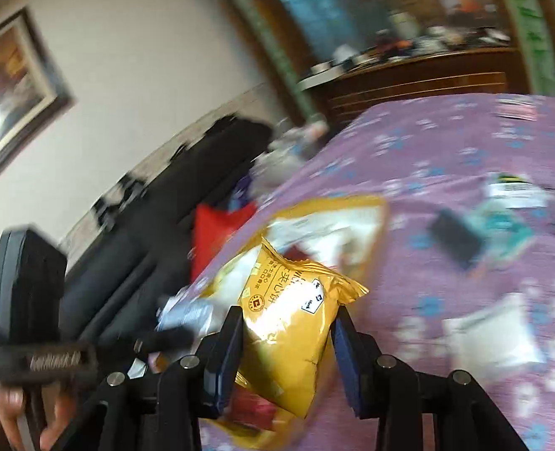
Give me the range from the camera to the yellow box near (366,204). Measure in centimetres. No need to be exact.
It's about 30 cm away.

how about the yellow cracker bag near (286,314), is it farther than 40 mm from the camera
yes

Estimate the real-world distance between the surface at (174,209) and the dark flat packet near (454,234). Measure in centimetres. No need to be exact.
I get 114 cm.

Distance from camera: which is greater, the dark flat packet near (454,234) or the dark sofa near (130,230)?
The dark sofa is further.

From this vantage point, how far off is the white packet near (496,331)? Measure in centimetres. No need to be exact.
Close to 13 cm.

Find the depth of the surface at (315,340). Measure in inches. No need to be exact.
It's roughly 4 in from the lens.

